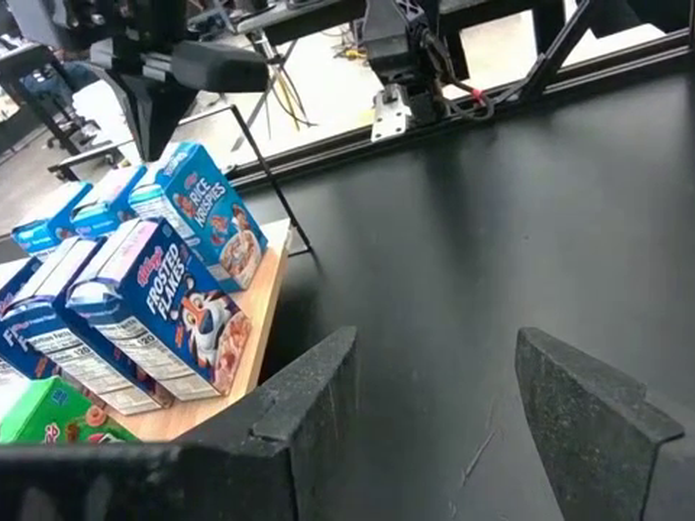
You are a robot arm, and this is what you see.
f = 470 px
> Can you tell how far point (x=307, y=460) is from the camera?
3 inches
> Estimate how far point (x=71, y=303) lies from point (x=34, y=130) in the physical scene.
238 inches
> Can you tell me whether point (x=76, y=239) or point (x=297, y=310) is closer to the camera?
Point (x=76, y=239)
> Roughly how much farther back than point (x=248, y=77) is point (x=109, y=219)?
3 inches
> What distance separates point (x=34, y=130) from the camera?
208 inches
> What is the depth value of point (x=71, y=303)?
11 inches
